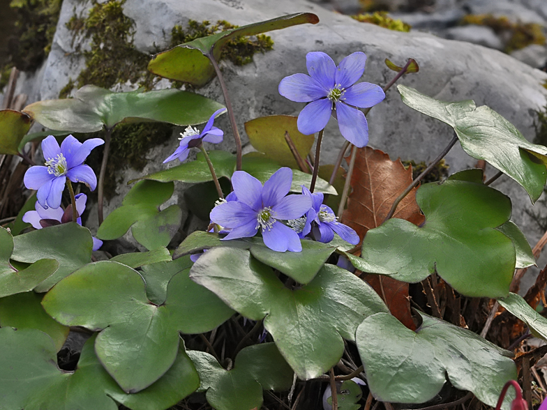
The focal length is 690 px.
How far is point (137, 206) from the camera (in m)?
0.206
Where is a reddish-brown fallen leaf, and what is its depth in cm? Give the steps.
Pixel: (373, 212)
Edges: (370, 148), (408, 328)
Size in the image = √((408 − 370)² + (328 − 148)²) = 184 px
Physical size ≈ 5.8 cm
Depth = focal length × physical size / size in the image = 690 × 5.8 / 184 = 21.8 cm
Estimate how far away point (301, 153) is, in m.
0.225
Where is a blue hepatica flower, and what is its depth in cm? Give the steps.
Pixel: (333, 95)
Edges: (293, 74), (365, 118)
Size in the image = √((365 − 293)² + (118 − 74)²) = 84 px
Physical size ≈ 2.2 cm
Depth = focal length × physical size / size in the image = 690 × 2.2 / 84 = 18.1 cm
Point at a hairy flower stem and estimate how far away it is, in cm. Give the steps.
Pixel: (365, 113)
Edges: (328, 183), (409, 58)
Size in the image = √((409 − 328)² + (183 − 58)²) = 149 px
Physical size ≈ 4.6 cm
Depth = focal length × physical size / size in the image = 690 × 4.6 / 149 = 21.3 cm
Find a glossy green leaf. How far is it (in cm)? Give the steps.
Pixel: (121, 109)
Edges: (24, 111), (222, 106)
Size in the image = √((222 − 24)² + (111 − 106)²) = 198 px
Physical size ≈ 6.4 cm
Depth = focal length × physical size / size in the image = 690 × 6.4 / 198 = 22.3 cm
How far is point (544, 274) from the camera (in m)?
0.208
